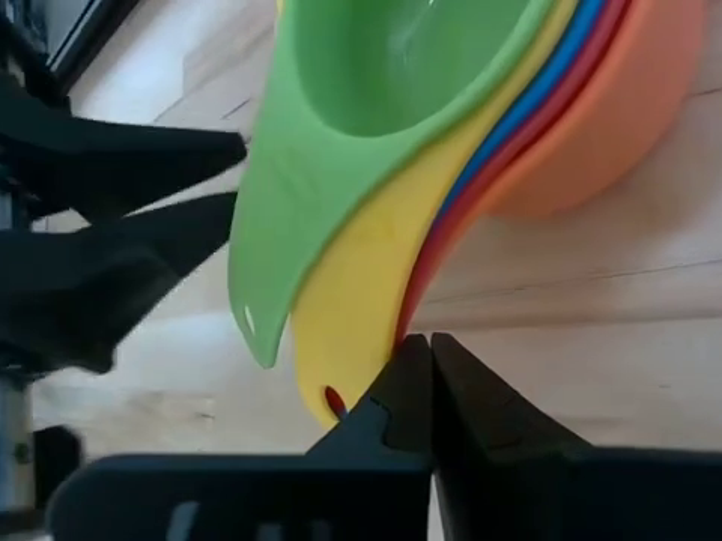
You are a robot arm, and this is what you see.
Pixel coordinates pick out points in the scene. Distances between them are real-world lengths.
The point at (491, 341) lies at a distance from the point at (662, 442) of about 0.051 meters.
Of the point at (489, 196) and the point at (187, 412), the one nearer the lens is the point at (489, 196).
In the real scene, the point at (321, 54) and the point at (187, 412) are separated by 0.231 meters, point to point.
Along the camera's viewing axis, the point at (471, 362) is 0.088 meters out.
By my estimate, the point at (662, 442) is 0.112 meters from the camera.
